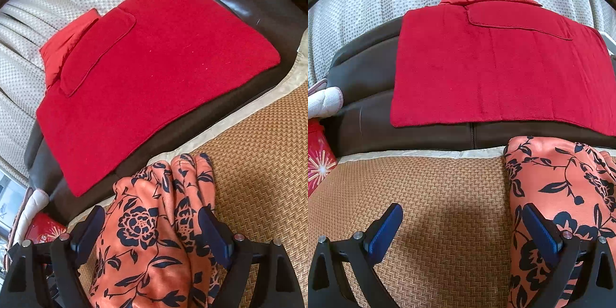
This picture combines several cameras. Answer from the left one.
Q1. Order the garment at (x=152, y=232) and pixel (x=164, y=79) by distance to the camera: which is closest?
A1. the garment at (x=152, y=232)

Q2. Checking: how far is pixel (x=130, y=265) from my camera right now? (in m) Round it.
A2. 0.14 metres

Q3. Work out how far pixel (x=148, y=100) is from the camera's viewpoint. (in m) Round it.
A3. 0.39 metres

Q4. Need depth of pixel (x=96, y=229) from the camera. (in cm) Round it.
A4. 9 centimetres

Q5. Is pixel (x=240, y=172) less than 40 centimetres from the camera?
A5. yes

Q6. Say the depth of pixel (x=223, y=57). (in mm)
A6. 295 millimetres

